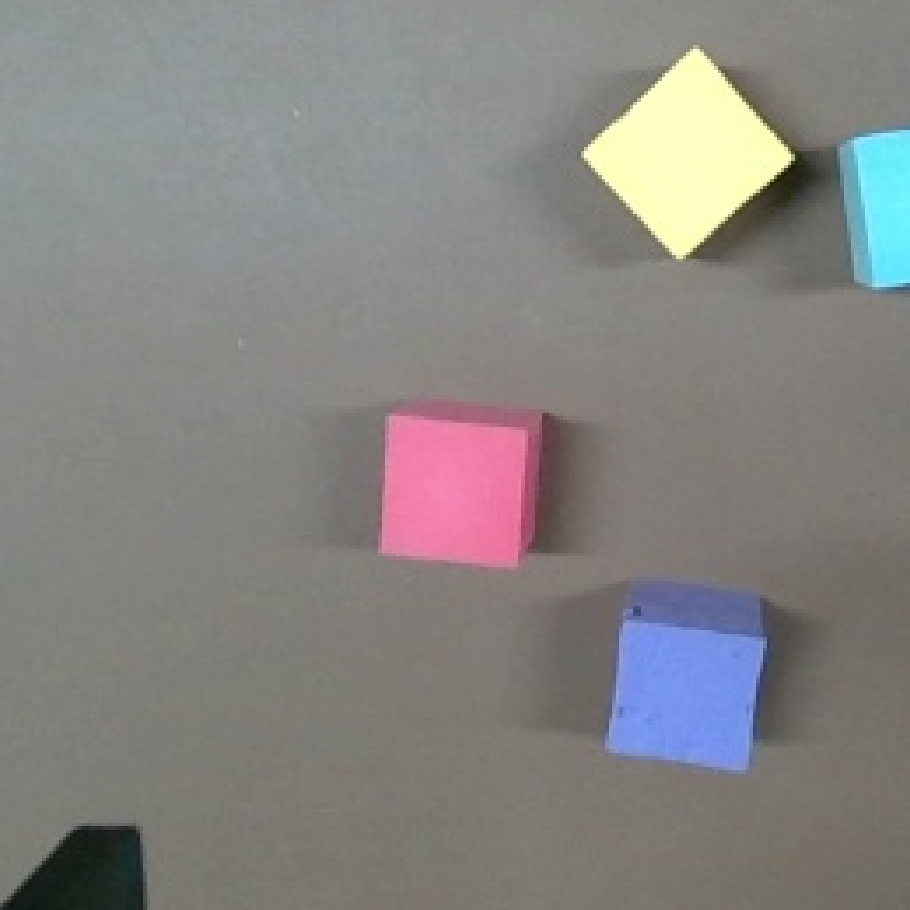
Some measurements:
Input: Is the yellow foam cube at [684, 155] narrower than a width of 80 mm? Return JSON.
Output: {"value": true}
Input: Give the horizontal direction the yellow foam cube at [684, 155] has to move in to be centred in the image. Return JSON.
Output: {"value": "left"}
